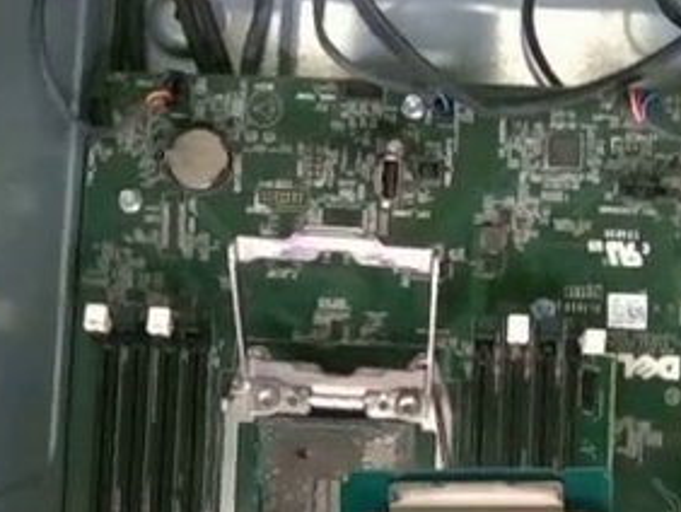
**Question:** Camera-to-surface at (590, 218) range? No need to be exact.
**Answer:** 32 centimetres

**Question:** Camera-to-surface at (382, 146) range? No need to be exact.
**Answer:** 32 centimetres

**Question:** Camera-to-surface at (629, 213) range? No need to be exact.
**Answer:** 31 centimetres

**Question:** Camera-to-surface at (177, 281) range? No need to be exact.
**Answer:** 33 centimetres

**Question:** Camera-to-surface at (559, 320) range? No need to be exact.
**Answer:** 30 centimetres

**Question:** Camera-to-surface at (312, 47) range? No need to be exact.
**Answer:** 34 centimetres

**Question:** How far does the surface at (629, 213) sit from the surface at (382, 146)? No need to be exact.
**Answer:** 9 centimetres

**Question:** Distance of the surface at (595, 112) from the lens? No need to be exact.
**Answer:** 32 centimetres

